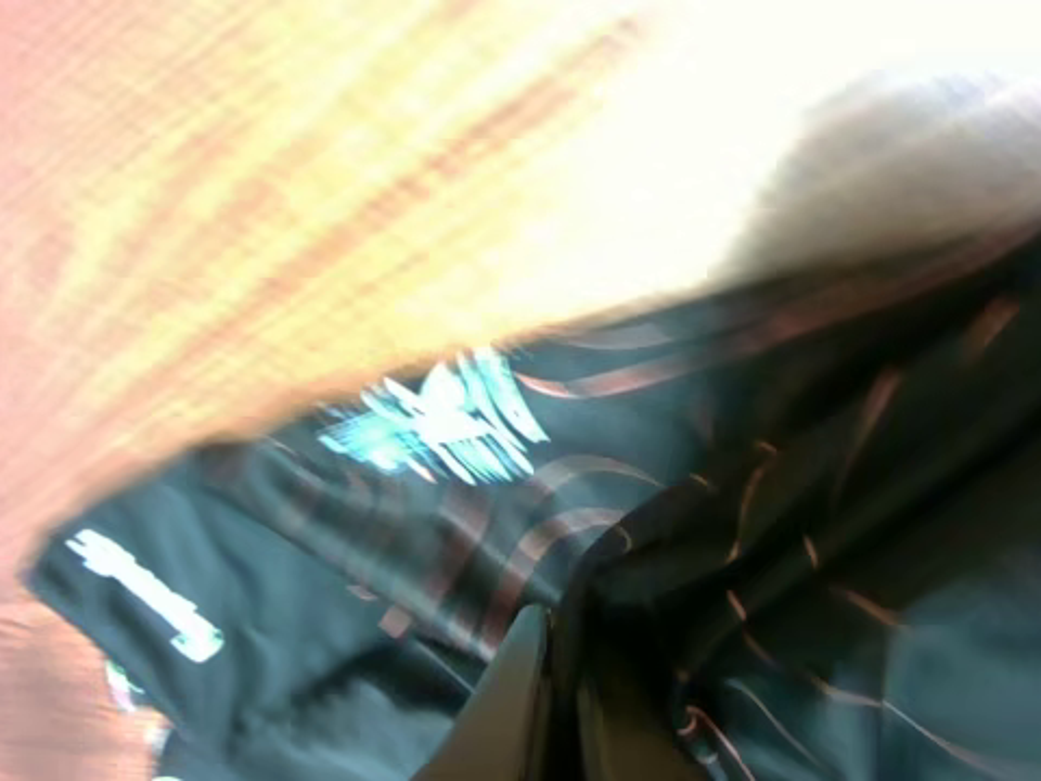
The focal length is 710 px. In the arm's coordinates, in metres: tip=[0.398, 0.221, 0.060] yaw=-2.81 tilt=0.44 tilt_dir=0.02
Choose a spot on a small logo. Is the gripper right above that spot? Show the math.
Small logo: pixel (107, 560)
Where the gripper would land: (689, 464)
Offset right in the image: about -0.194 m
Offset up in the image: about -0.065 m
Image right, in the arm's axes = (cos(yaw), sin(yaw)) = (cos(-2.81), sin(-2.81)) = (-0.946, -0.326)
Image up, in the arm's axes = (-sin(yaw), cos(yaw)) = (0.326, -0.946)
Move = offset right * image right + offset up * image up = -0.194 * (-0.946, -0.326) + (-0.065) * (0.326, -0.946) = (0.162, 0.125) m
New position = tip + move = (0.398, 0.221) + (0.162, 0.125) = (0.560, 0.346) m
Length of the move = sqrt(0.162^2 + 0.125^2) = 0.205 m
Lined up (within 0.02 m)? 0.205 >= 0.02, so no
